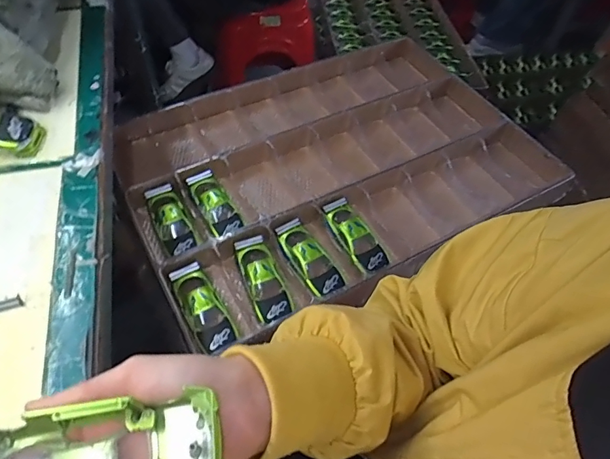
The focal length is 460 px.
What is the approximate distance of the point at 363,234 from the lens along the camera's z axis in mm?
660

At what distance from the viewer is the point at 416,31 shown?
165.7 centimetres

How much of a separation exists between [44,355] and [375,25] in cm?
158.9

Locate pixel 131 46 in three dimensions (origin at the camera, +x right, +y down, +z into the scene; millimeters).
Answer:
(-441, -462, 1162)

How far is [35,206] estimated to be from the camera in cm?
46.3

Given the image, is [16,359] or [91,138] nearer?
[16,359]

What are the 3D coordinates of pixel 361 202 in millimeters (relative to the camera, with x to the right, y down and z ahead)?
(88, -41, 715)

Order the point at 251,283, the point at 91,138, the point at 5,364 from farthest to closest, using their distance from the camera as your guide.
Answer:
the point at 251,283
the point at 91,138
the point at 5,364

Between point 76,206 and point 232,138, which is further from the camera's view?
point 232,138

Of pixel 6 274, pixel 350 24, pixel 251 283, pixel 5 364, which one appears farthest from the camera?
pixel 350 24

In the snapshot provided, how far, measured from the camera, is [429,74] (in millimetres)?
958

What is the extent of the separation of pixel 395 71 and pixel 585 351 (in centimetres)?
82.9

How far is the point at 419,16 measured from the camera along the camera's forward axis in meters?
1.662

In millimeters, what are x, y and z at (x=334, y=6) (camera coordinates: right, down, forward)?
(113, -862, 1772)

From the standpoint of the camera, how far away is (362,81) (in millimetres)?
919

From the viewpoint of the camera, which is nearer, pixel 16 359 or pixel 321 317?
pixel 321 317

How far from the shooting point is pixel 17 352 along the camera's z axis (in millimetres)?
379

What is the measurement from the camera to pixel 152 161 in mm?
825

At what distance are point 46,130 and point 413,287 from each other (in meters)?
0.461

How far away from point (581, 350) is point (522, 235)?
0.342 feet

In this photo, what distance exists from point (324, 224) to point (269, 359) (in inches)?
17.83

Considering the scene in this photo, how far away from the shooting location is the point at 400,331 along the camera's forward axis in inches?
13.47

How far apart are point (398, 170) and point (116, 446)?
0.576 m
